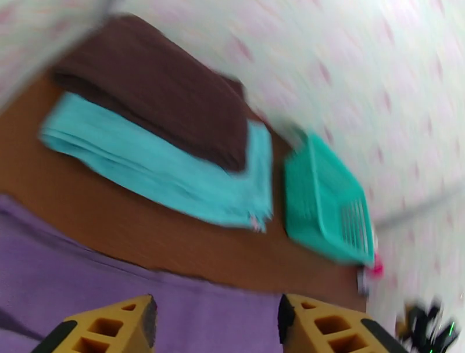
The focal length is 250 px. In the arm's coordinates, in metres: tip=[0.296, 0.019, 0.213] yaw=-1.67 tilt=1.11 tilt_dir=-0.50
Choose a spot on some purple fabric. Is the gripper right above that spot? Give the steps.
Purple fabric: at (54, 278)
Going straight down, the gripper lands at: (108, 294)
Offset right in the picture ≈ -0.066 m
Offset up in the picture ≈ 0.004 m
Picture right, in the arm's axes = (cos(yaw), sin(yaw)) = (cos(-1.67), sin(-1.67)) = (-0.099, -0.995)
Picture up, in the arm's axes = (-sin(yaw), cos(yaw)) = (0.995, -0.099)
Move = offset right × picture right + offset up × picture up = -0.066 × (-0.099, -0.995) + 0.004 × (0.995, -0.099) = (0.011, 0.065) m
New position = tip + move = (0.296, 0.019) + (0.011, 0.065) = (0.307, 0.084) m
Distance to move = √(0.011² + 0.065²) = 0.066 m
Lined up (within 0.02 m)? 0.066 ≥ 0.02, so no
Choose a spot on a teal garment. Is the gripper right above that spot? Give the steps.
Teal garment: at (121, 151)
Going straight down, the gripper lands at: (108, 294)
Offset right in the picture ≈ -0.018 m (measured in the arm's xy plane; from this camera angle, the point appears right of the landing spot)
Offset up in the picture ≈ 0.168 m
Picture right, in the arm's axes = (cos(yaw), sin(yaw)) = (cos(-1.67), sin(-1.67)) = (-0.099, -0.995)
Picture up, in the arm's axes = (-sin(yaw), cos(yaw)) = (0.995, -0.099)
Move = offset right × picture right + offset up × picture up = -0.018 × (-0.099, -0.995) + 0.168 × (0.995, -0.099) = (0.169, 0.001) m
New position = tip + move = (0.296, 0.019) + (0.169, 0.001) = (0.465, 0.020) m
Distance to move = √(0.169² + 0.001²) = 0.169 m
Lined up (within 0.02 m)? 0.169 ≥ 0.02, so no
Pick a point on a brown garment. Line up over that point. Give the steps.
Brown garment: at (127, 69)
Going straight down, the gripper lands at: (108, 294)
Offset right in the picture ≈ -0.054 m (measured in the arm's xy plane; from this camera angle, the point appears right of the landing spot)
Offset up in the picture ≈ 0.279 m
Picture right, in the arm's axes = (cos(yaw), sin(yaw)) = (cos(-1.67), sin(-1.67)) = (-0.099, -0.995)
Picture up, in the arm's axes = (-sin(yaw), cos(yaw)) = (0.995, -0.099)
Move = offset right × picture right + offset up × picture up = -0.054 × (-0.099, -0.995) + 0.279 × (0.995, -0.099) = (0.283, 0.026) m
New position = tip + move = (0.296, 0.019) + (0.283, 0.026) = (0.579, 0.045) m
Distance to move = √(0.283² + 0.026²) = 0.284 m
Lined up already (within 0.02 m)? 0.284 ≥ 0.02, so no
